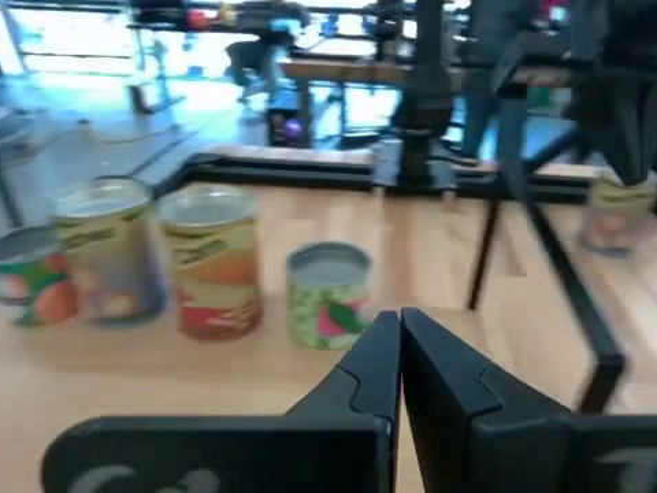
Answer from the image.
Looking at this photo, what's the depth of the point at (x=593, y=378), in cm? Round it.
14 centimeters
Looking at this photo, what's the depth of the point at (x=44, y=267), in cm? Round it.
34 centimeters
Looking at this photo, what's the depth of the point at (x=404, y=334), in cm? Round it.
9 centimeters
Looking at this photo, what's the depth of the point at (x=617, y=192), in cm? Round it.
50 centimeters
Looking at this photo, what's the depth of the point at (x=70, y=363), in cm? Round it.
32 centimeters
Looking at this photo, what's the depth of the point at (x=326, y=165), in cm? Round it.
77 centimeters
